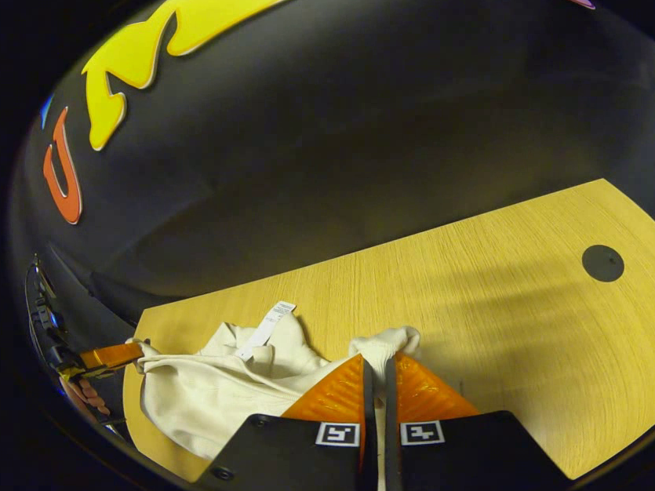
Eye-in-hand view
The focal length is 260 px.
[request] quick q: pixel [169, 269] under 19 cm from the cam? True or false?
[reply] False.
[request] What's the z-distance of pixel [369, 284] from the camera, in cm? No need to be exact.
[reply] About 29 cm.
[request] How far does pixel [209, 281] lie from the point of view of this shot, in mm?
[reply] About 435 mm.
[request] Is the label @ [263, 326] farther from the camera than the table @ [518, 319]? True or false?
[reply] True.
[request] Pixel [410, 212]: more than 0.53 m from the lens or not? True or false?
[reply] False.
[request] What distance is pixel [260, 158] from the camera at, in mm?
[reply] About 243 mm.
